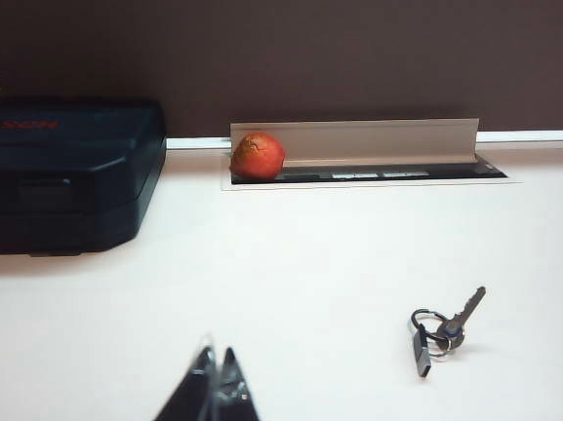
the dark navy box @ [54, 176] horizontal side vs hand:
left
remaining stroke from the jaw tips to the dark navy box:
29 cm
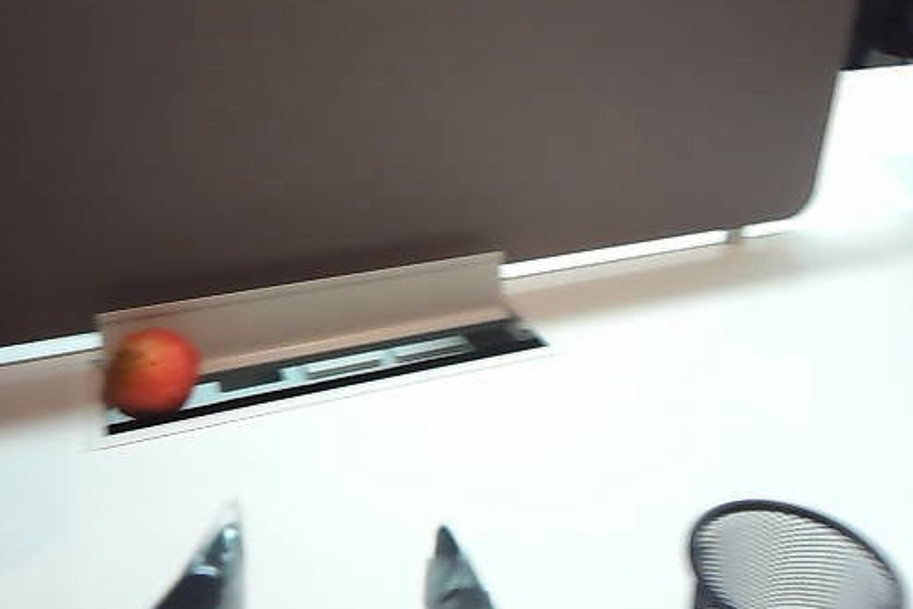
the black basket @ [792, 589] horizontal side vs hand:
right
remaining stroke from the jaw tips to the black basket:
20 cm
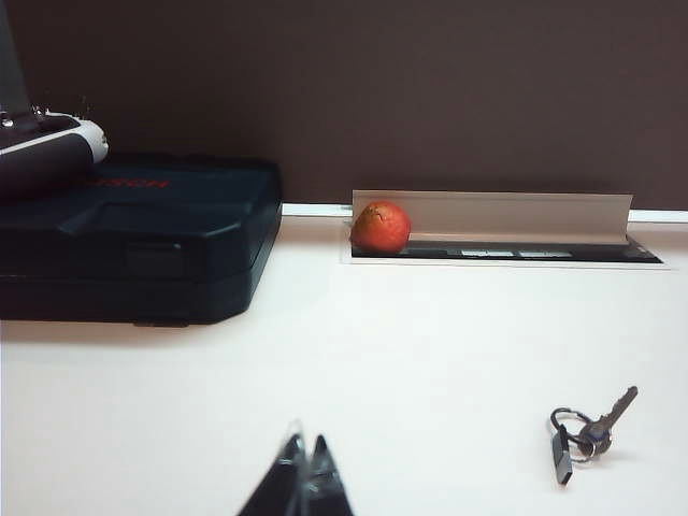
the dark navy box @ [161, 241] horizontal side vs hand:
left
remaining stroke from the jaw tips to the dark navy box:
30 cm
